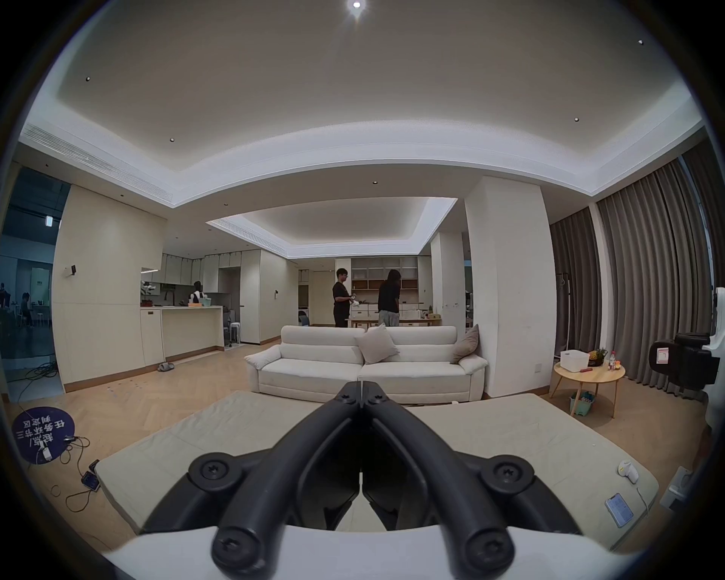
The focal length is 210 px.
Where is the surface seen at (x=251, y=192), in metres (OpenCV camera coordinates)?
(-1.324, -1.178, 2.157)

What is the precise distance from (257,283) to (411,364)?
4198 millimetres

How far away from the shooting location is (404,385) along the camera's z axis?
1972 mm

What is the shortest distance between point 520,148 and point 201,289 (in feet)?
24.616

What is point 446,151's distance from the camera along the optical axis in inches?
68.86

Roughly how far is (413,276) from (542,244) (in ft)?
13.084

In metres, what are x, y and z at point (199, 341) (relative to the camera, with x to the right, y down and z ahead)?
(-3.267, 1.005, 3.418)

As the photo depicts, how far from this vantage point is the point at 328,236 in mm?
5222

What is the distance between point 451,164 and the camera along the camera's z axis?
1739 millimetres

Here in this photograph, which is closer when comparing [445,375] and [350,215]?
[445,375]

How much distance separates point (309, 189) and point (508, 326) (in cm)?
259.6

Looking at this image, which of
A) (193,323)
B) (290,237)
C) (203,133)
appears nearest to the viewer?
(203,133)

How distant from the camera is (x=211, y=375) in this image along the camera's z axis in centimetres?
247.2

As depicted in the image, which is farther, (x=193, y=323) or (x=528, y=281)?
(x=193, y=323)

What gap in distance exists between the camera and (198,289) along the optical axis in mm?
4557

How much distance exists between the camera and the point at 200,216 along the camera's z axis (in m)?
2.571

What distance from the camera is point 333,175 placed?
2000 mm

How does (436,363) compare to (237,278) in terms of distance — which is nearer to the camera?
(436,363)

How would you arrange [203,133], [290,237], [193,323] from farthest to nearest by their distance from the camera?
1. [290,237]
2. [193,323]
3. [203,133]

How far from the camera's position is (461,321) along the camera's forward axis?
147.89 inches

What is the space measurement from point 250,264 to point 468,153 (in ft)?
16.818

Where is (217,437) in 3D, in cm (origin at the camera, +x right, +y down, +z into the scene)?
(-66.6, 67.3, 68.3)

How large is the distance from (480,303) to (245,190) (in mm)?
2999
